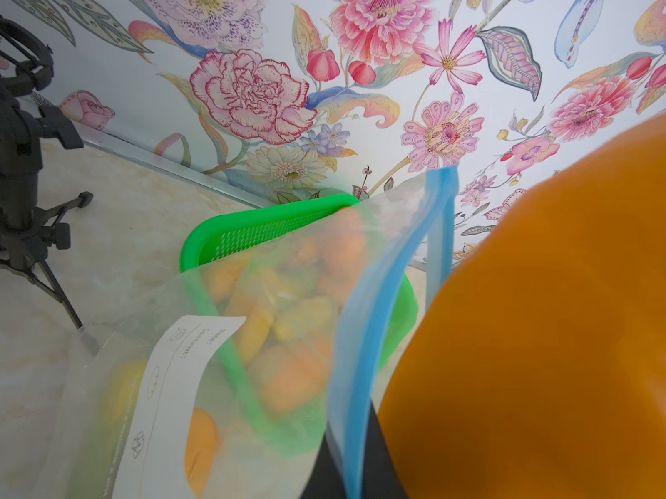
Prompt: Which is more close to camera, the spot at pixel (637,85) or the spot at pixel (347,27)?
Response: The spot at pixel (347,27).

Prompt: Which is more close to camera, the spot at pixel (288,91) or the spot at pixel (203,149)?
Response: The spot at pixel (288,91).

Prompt: Say how far the spot at pixel (129,186) is from the spot at pixel (437,56).
Response: 43.7cm.

Prompt: What is the true 3D distance from the spot at pixel (288,91) to the spot at pixel (98,161)?
Response: 25.5cm.

